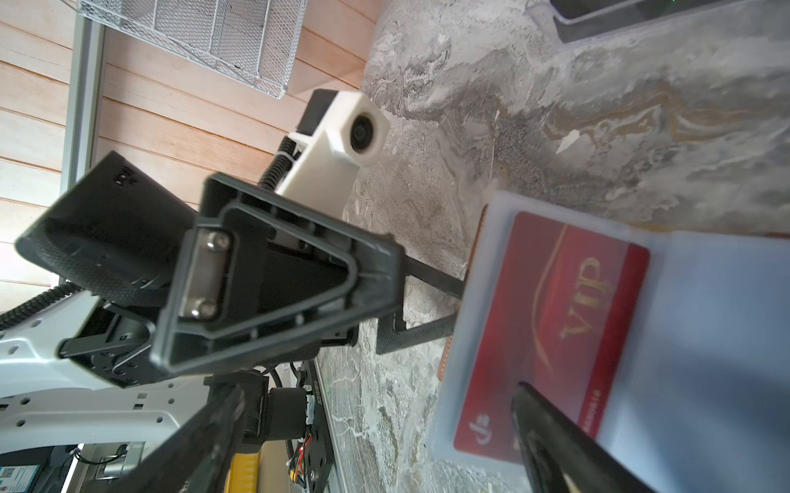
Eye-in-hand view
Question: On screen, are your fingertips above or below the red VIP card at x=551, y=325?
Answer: below

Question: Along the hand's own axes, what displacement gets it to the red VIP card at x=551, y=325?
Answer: right 6.1 centimeters, up 2.1 centimeters, forward 1.0 centimeters

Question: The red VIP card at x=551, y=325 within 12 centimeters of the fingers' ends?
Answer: yes

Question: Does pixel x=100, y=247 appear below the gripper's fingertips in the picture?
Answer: no

